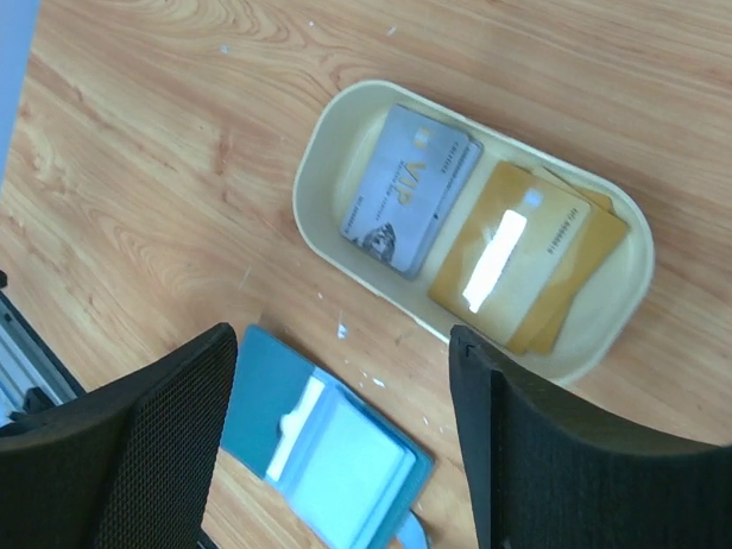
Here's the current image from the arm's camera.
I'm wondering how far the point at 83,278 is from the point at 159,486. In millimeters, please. 479 mm.
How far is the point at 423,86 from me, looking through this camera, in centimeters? 30.3 cm.
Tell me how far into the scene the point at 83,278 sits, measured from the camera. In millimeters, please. 503 mm.
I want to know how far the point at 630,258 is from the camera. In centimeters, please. 24.4 cm.
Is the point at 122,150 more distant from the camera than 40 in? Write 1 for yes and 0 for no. 0
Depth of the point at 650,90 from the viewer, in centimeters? 24.2 cm.
